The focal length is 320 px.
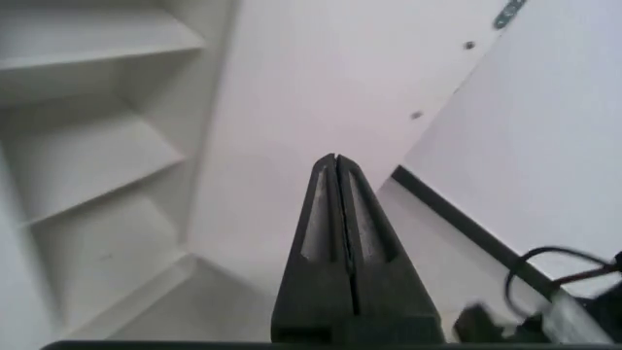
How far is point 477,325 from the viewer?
0.214 metres
